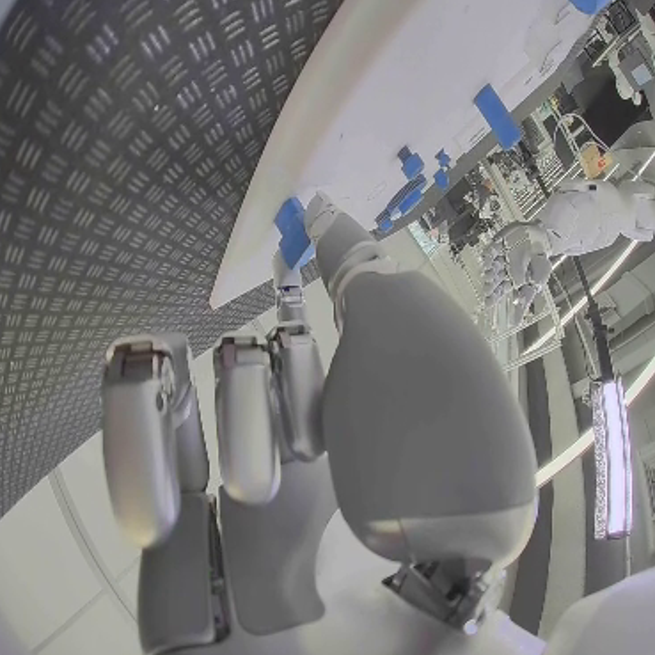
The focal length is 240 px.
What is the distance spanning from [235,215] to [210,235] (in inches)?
0.58

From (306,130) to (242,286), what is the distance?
0.398 ft

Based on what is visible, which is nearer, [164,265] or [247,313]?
[164,265]

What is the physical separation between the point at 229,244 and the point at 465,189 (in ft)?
6.499

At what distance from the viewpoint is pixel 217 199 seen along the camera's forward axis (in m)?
0.093

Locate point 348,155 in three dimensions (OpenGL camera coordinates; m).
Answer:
(0.010, 0.067, -0.104)

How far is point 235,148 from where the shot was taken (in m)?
0.076

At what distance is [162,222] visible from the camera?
0.079m

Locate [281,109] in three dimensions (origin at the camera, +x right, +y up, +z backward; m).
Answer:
(-0.018, 0.064, -0.074)

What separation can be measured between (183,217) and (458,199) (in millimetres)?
1991

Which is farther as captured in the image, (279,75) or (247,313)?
(247,313)

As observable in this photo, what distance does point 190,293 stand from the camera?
0.457 feet

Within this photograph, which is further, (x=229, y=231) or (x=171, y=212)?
(x=229, y=231)

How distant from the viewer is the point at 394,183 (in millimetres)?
218

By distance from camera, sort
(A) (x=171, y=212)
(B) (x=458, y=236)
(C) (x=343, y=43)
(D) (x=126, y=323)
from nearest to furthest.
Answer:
(C) (x=343, y=43) < (A) (x=171, y=212) < (D) (x=126, y=323) < (B) (x=458, y=236)

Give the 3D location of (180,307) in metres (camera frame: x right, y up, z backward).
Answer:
(-0.098, 0.009, -0.143)

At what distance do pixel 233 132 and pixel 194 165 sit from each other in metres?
0.017

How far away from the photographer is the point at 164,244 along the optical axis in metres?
0.089

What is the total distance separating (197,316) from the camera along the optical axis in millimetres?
174

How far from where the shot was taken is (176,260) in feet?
0.343

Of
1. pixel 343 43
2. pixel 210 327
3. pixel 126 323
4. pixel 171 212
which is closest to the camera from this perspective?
pixel 343 43

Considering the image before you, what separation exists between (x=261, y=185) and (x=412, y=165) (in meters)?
0.083

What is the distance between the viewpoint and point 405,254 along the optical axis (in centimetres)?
129.0
